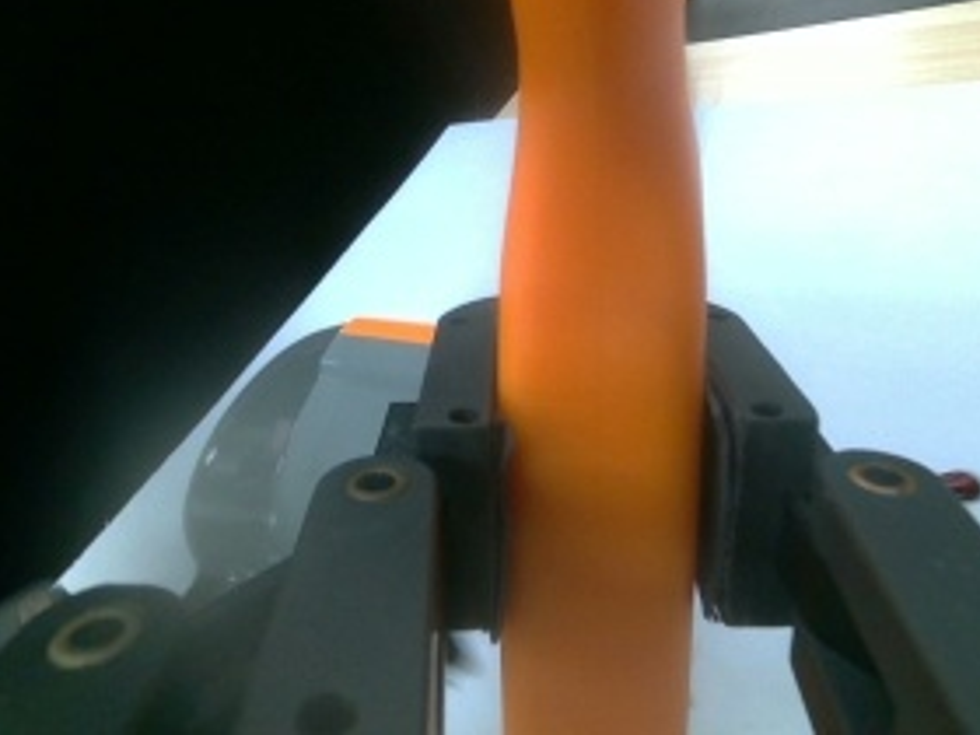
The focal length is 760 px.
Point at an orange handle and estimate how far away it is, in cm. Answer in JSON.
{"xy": [603, 250], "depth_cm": 8.0}
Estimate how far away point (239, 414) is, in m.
0.366
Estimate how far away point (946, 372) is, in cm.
23.6
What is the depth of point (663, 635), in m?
0.085
